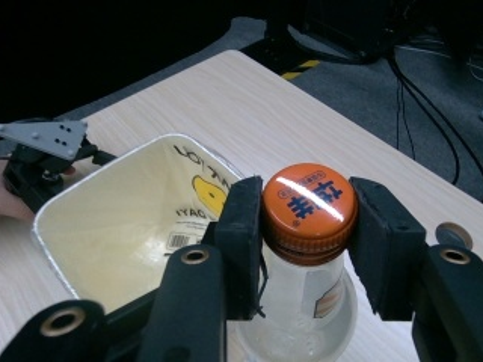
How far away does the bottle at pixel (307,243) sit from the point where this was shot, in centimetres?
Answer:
The camera is 8.4cm from the bottle at pixel (307,243).
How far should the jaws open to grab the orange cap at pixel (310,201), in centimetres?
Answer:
Best guess: 2.4cm.
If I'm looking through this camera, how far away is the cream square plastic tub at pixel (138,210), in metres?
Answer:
0.365m, roughly.
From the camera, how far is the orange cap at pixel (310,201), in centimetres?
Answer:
Around 9.0cm.
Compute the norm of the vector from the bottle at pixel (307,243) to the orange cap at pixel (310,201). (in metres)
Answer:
I get 0.012m.
